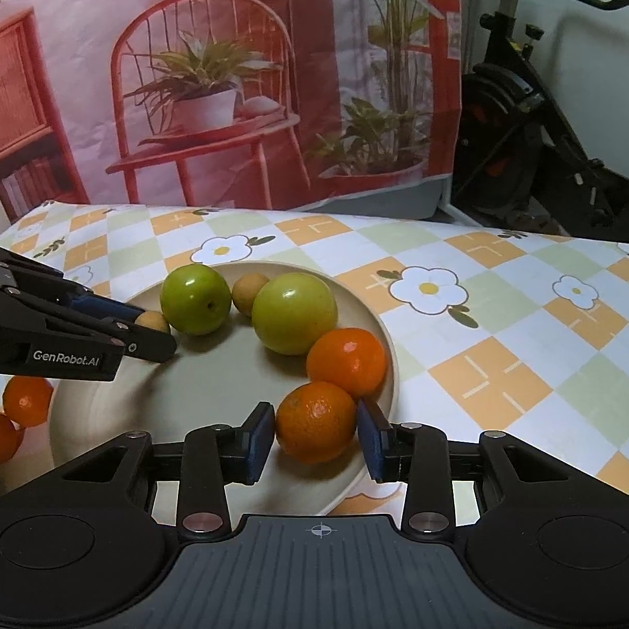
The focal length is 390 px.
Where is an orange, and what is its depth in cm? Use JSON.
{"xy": [315, 426], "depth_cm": 13.7}
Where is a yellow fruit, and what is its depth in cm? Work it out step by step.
Pixel: (241, 293)
Edges: (237, 309), (256, 273)
Apparent size = √((256 − 237)² + (309 − 273)²) = 41 px
Actual size ≈ 2.7 cm
Distance from the camera = focal length × actual size / apparent size = 390 × 2.7 / 41 = 25.7 cm
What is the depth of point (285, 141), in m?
0.86
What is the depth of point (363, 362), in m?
0.18
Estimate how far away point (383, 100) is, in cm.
88.1
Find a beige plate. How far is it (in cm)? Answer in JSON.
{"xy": [218, 374], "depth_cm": 22.0}
